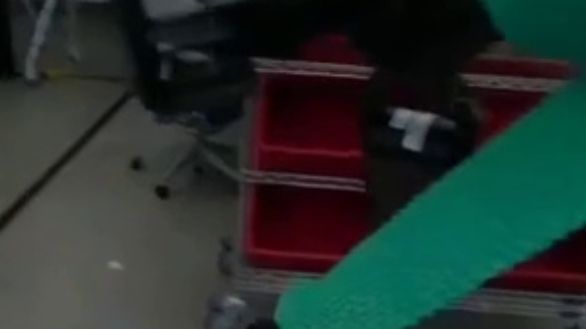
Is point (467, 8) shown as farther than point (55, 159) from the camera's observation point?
No

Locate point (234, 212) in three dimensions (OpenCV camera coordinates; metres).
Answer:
(-0.288, 0.234, 3.025)

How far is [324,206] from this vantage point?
2.083 meters

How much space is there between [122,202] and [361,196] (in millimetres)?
1383

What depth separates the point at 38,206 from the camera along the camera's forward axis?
9.450 feet

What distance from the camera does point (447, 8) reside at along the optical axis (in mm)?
169

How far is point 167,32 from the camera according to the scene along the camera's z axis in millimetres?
161

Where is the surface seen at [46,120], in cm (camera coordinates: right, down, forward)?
(-159.0, -28.3, 399.2)

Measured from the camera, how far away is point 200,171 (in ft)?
11.264

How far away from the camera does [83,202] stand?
297.2 cm

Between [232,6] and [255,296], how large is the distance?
2.092 metres

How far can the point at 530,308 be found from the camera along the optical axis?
2.068 meters

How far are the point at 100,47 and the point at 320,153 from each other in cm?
361.4

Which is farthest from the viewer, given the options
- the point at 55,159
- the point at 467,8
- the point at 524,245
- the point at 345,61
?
the point at 55,159

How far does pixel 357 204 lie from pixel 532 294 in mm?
622

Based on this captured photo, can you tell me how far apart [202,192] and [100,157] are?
729 mm

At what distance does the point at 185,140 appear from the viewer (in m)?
3.780

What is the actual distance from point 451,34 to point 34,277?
2.445m

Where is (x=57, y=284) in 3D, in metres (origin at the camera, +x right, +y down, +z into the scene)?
(-0.899, 0.457, 2.309)

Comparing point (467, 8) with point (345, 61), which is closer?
point (467, 8)

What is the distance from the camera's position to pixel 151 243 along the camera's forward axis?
267.5 centimetres

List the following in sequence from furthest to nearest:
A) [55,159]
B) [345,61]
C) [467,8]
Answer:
[55,159], [345,61], [467,8]

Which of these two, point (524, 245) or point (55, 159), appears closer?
point (524, 245)
